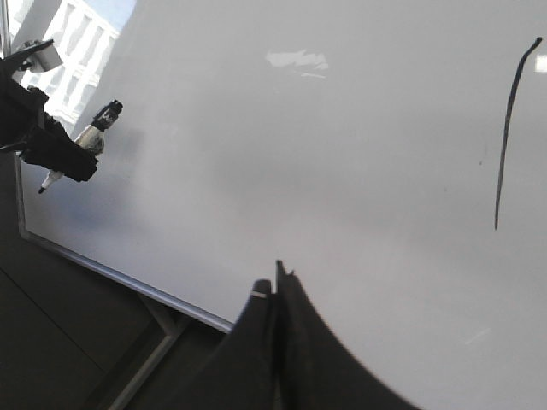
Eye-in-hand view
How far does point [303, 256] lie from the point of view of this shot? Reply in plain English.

0.456 m.

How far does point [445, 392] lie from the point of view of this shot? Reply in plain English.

0.396 m.

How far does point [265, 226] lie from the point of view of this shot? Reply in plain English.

0.478 m.

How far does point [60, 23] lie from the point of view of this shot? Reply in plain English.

0.619 m.

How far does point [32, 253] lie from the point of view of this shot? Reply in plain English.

0.980 m.

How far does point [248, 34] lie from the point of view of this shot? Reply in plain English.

0.447 m.

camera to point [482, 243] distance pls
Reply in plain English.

Its depth is about 0.353 m.

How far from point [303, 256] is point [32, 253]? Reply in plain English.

About 0.788 m, straight-line.

